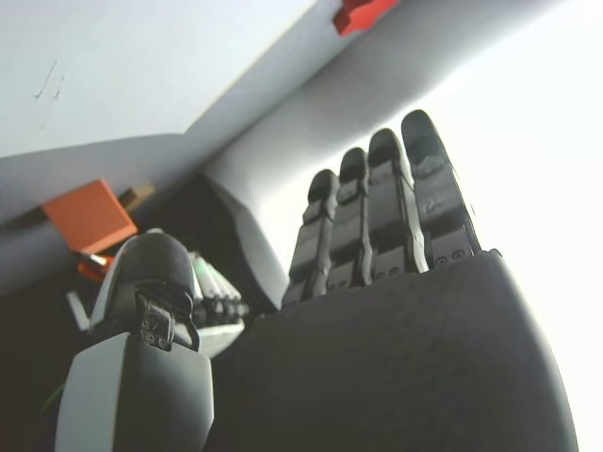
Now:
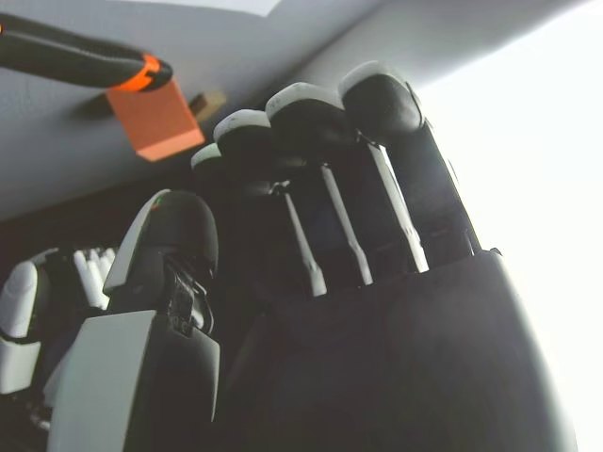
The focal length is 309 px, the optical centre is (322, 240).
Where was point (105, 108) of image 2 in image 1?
[40, 216]
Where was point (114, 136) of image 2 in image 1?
[45, 235]
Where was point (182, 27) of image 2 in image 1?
[112, 151]
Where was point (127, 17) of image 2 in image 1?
[67, 154]
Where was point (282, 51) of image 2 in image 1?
[199, 148]
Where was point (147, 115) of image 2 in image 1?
[83, 218]
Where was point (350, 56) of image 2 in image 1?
[259, 145]
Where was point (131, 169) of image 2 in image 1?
[58, 259]
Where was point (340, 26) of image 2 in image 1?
[246, 124]
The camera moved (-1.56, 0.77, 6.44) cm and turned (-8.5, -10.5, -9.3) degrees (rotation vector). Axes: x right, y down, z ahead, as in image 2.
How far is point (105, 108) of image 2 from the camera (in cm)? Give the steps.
Match in image 1: (40, 216)
Lens distortion: small
Corrected for the turn = (40, 216) rotated by (8.5, 10.5, 9.3) degrees = (133, 139)
Parallax in y = 139 − 108 = 31 px
Pixels from centre = 139 − 240 = -101 px
Depth = (focal length × move down − pixels from centre × move ahead) / parallax = (309 × 0.77 − (-101) × 6.44) / 31 = (237.93 − (-650.44)) / 31 = 888.37 / 31 = 28.7 cm
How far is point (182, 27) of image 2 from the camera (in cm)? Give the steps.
Match in image 1: (112, 151)
Lens distortion: small
Corrected for the turn = (112, 151) rotated by (8.5, 10.5, 9.3) degrees = (196, 82)
Parallax in y = 82 − 27 = 55 px
Pixels from centre = 82 − 240 = -158 px
Depth = (focal length × move down − pixels from centre × move ahead) / parallax = (309 × 0.77 − (-158) × 6.44) / 55 = (237.93 − (-1017.52)) / 55 = 1255.45 / 55 = 22.8 cm
